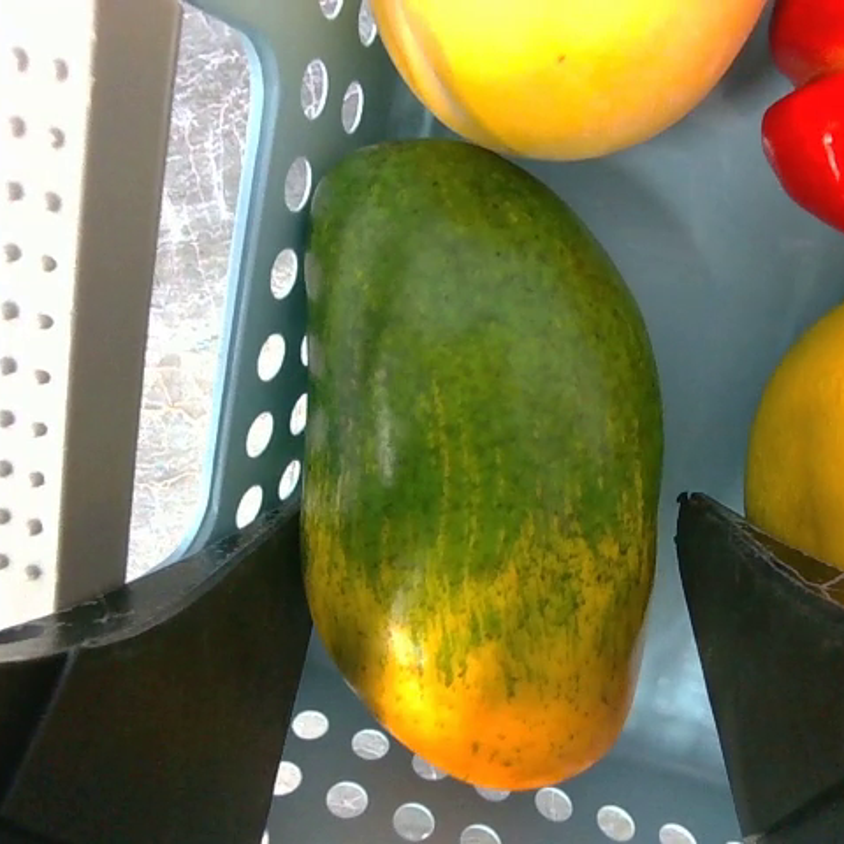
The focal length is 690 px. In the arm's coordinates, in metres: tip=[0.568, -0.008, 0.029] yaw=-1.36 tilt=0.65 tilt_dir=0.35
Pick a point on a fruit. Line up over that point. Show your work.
Fruit: pixel (482, 431)
Spot straight below the gripper: (499, 501)
Error right in the image ≈ 0.003 m
Error up in the image ≈ 0.027 m
Image right, in the arm's axes = (cos(yaw), sin(yaw)) = (cos(-1.36), sin(-1.36)) = (0.209, -0.978)
Image up, in the arm's axes = (-sin(yaw), cos(yaw)) = (0.978, 0.209)
Move = error right · image right + error up · image up = 0.003 · (0.209, -0.978) + 0.027 · (0.978, 0.209) = (0.027, 0.003) m
Target = tip + move = (0.568, -0.008) + (0.027, 0.003) = (0.595, -0.005) m
Length of the move = √(0.027² + 0.003²) = 0.027 m
Lined up already (within 0.02 m)? 0.027 ≥ 0.02, so no
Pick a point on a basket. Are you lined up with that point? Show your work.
Basket: pixel (728, 268)
Spot straight below the gripper: (499, 501)
Error right in the image ≈ 0.046 m
Error up in the image ≈ 0.049 m
Image right, in the arm's axes = (cos(yaw), sin(yaw)) = (cos(-1.36), sin(-1.36)) = (0.209, -0.978)
Image up, in the arm's axes = (-sin(yaw), cos(yaw)) = (0.978, 0.209)
Move = error right · image right + error up · image up = 0.046 · (0.209, -0.978) + 0.049 · (0.978, 0.209) = (0.058, -0.035) m
Target = tip + move = (0.568, -0.008) + (0.058, -0.035) = (0.626, -0.043) m
Length of the move = √(0.058² + (-0.035)²) = 0.068 m
Lined up (within 0.02 m)? 0.068 ≥ 0.02, so no
